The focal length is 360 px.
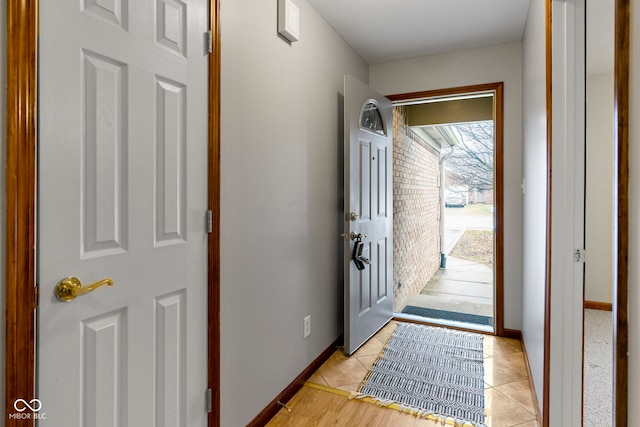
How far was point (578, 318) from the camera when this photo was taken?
58.3 inches

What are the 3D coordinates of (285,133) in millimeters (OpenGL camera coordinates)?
(-203, 470, -2094)

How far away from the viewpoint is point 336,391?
218cm

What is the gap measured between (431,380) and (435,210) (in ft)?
16.5

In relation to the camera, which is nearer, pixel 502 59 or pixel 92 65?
pixel 92 65

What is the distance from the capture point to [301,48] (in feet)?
7.40

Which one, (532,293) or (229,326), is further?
(532,293)

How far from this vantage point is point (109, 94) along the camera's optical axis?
1.11 metres

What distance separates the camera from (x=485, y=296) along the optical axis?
5.01m

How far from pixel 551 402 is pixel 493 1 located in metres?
2.31

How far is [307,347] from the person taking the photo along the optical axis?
2.35 metres

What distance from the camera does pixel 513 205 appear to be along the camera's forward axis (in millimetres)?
2949

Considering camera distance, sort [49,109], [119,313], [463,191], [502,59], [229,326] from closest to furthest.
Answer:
[49,109]
[119,313]
[229,326]
[502,59]
[463,191]

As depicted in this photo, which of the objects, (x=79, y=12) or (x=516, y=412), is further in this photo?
(x=516, y=412)

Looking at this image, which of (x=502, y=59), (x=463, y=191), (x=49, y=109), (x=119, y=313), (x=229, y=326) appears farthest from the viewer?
(x=463, y=191)

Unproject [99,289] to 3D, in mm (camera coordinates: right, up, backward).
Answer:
(-675, -233, -1092)

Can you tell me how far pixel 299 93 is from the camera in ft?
7.35

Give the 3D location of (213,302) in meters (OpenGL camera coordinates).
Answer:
(-0.46, -0.38, -1.54)

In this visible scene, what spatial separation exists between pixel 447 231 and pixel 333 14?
6388mm

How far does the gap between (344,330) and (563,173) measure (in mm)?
1754

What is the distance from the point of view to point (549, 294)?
1.54 m

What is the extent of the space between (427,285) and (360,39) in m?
4.30

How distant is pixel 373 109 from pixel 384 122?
20cm
